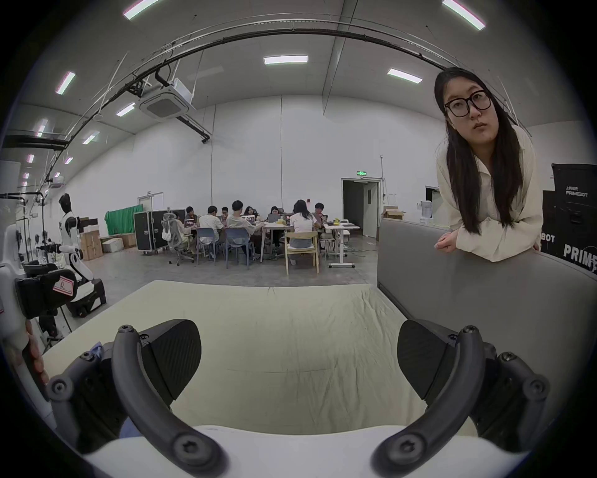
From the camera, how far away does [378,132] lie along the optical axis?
4.52m

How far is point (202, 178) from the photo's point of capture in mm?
5015

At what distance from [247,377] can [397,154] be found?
6197 mm

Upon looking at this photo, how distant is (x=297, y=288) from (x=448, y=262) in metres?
1.01

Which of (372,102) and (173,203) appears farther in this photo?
(173,203)

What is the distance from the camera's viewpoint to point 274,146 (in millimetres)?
4795

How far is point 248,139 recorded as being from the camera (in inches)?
186.46

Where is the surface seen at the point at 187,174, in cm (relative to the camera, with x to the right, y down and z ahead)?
(-373.1, -218.1, 496.3)

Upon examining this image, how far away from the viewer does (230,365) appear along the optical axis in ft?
1.81

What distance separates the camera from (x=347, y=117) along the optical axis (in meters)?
4.48

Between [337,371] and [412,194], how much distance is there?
233.01 inches

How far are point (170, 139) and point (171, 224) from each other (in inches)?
143.13

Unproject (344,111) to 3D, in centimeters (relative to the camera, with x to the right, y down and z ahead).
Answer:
(143.5, -396.1, 443.2)

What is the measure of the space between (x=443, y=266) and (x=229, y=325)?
1023 millimetres

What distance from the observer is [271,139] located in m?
4.75

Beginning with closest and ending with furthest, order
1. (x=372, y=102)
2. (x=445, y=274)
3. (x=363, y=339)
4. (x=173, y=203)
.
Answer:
(x=445, y=274)
(x=363, y=339)
(x=372, y=102)
(x=173, y=203)

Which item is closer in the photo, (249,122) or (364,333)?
(364,333)

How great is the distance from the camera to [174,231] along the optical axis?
3.77 metres

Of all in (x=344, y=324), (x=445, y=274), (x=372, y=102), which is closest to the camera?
(x=445, y=274)

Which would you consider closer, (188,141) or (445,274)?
(445,274)

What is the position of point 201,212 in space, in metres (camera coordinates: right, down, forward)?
(-3.205, -0.899, 5.269)

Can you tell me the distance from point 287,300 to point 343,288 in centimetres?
43.2

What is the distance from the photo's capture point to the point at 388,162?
4.74 metres
